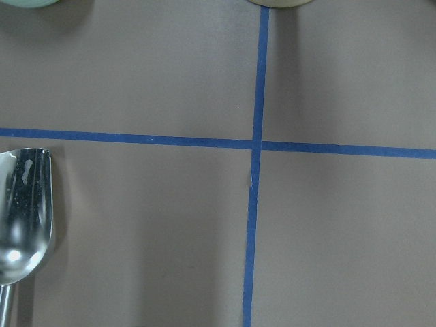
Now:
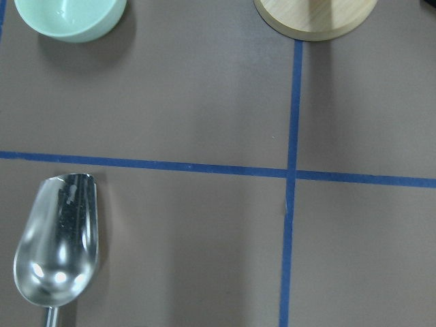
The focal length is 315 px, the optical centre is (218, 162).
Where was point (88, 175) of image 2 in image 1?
[44, 149]
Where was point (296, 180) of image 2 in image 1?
[261, 151]
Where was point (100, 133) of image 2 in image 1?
[57, 104]
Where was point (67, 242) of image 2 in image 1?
[23, 219]
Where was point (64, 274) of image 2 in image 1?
[18, 252]
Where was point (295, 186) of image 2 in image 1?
[260, 157]
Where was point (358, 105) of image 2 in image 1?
[324, 74]
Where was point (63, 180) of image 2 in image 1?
[15, 156]
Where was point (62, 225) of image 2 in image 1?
[17, 202]
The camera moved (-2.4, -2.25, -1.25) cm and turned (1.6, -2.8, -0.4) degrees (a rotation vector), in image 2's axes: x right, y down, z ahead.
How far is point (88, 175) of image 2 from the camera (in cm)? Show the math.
Match in image 1: (44, 149)
Lens distortion: small
With the camera's turn undone = (44, 149) rotated by (-1.6, 2.8, 0.4) degrees = (64, 157)
Disparity in x = 64 - 88 = -24 px
Pixels from centre = 64 - 218 = -154 px
Depth = (focal length * move right - pixels from centre * move ahead) / disparity = (315 * (-2.4) - (-154) * (-1.25)) / (-24) = (-756 - 192.5) / (-24) = -948.5 / (-24) = 39.5 cm
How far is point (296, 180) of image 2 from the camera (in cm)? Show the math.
Match in image 1: (261, 151)
Lens distortion: small
With the camera's turn undone = (261, 151) rotated by (-1.6, 2.8, 0.4) degrees = (277, 160)
Disparity in y = 160 - 180 = -20 px
Pixels from centre = 160 - 162 = -2 px
Depth = (focal length * move down - pixels from centre * move ahead) / disparity = (315 * (-2.25) - (-2) * (-1.25)) / (-20) = (-708.75 - 2.5) / (-20) = -711.25 / (-20) = 35.6 cm
